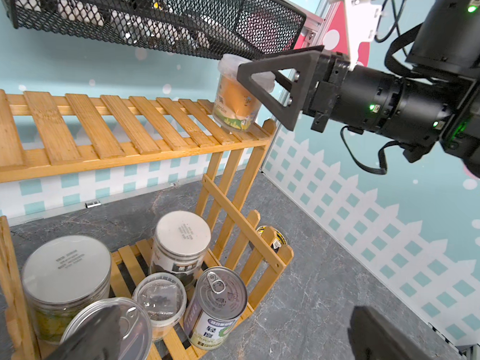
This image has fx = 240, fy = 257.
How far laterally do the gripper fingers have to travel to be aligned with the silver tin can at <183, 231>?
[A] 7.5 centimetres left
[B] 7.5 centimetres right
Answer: A
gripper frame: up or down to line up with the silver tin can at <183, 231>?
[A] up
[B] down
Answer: B
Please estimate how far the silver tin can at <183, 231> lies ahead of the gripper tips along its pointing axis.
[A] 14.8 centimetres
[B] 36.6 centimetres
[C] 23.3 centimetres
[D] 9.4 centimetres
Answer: C
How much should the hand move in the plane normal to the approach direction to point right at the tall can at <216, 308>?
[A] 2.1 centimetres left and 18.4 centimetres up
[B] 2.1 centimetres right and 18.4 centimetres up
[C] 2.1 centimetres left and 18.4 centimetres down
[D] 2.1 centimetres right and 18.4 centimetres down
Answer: C
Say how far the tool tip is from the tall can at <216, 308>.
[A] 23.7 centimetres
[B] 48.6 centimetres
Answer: A
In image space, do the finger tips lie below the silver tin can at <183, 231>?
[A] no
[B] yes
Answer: B
